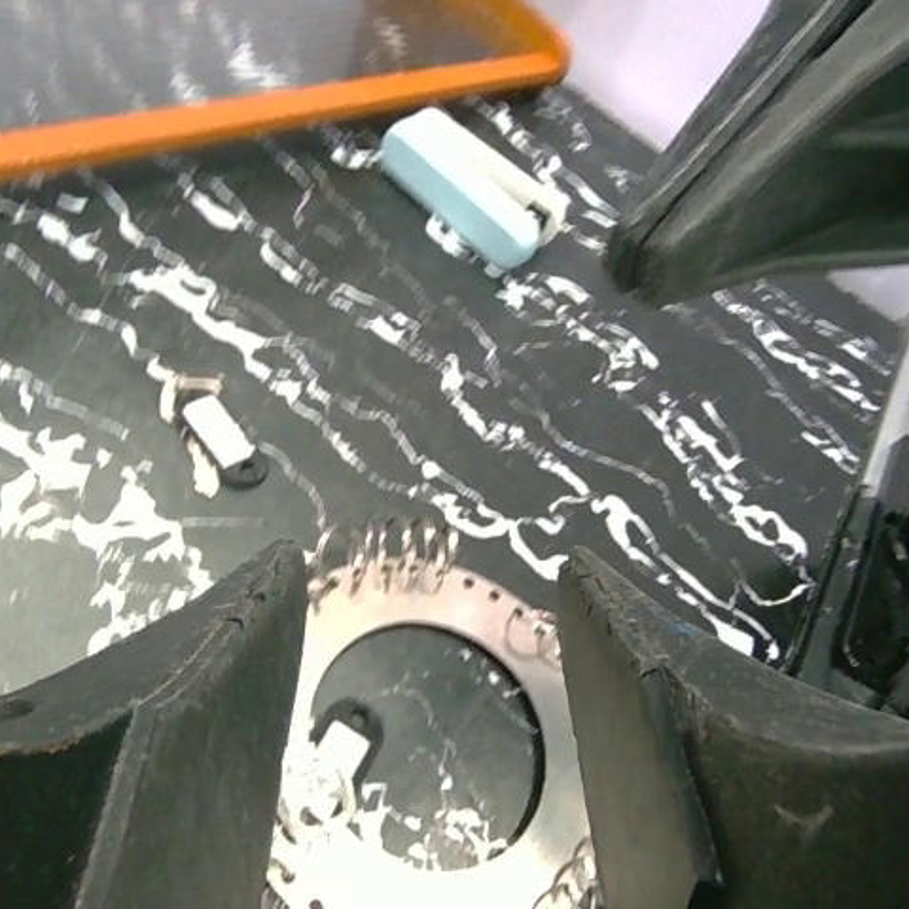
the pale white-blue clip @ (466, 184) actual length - 105mm
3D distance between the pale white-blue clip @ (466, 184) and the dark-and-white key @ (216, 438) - 212mm
